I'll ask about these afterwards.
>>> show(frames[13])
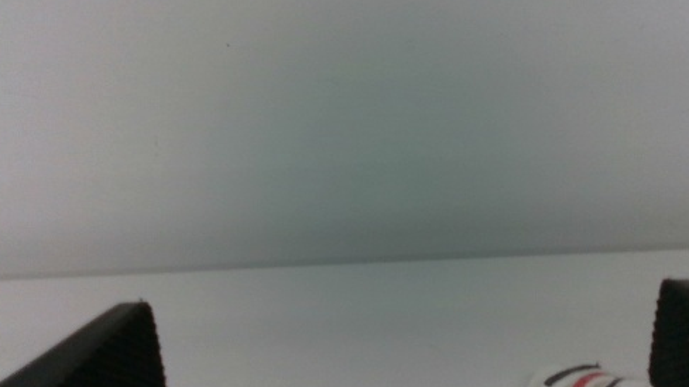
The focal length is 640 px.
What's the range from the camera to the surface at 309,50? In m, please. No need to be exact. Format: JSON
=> {"answer_m": 0.60}
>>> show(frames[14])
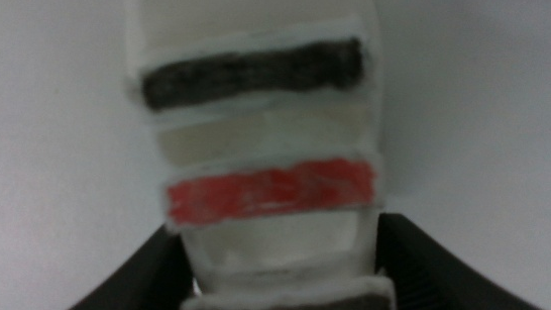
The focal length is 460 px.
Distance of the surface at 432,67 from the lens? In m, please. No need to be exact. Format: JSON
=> {"answer_m": 0.12}
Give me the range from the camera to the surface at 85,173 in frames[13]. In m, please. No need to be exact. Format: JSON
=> {"answer_m": 0.66}
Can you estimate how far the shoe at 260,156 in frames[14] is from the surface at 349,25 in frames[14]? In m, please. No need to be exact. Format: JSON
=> {"answer_m": 0.03}
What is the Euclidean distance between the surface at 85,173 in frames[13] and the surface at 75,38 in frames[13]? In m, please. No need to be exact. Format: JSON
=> {"answer_m": 0.13}
